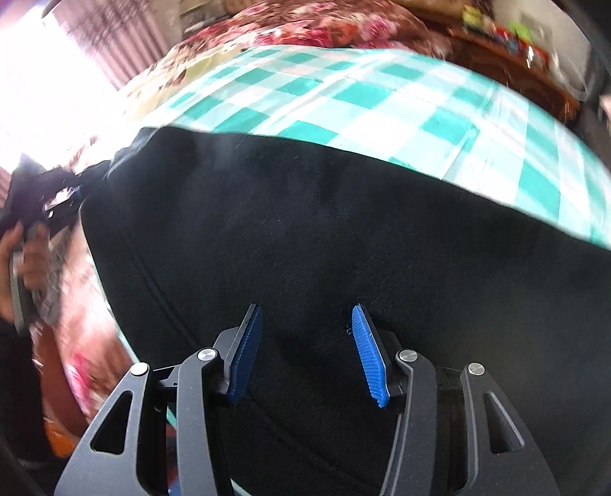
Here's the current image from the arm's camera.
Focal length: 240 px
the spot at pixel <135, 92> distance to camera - 26.1 in.
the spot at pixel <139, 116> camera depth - 17.7 in.
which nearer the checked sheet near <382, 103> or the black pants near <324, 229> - The black pants.
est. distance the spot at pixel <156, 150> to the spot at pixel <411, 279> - 11.7 in.
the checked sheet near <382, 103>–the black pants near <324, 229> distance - 7.0 in.
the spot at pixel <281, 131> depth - 8.8 in.
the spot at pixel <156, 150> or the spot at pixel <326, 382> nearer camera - The spot at pixel <326, 382>.
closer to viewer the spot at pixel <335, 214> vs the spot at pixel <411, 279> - The spot at pixel <411, 279>.
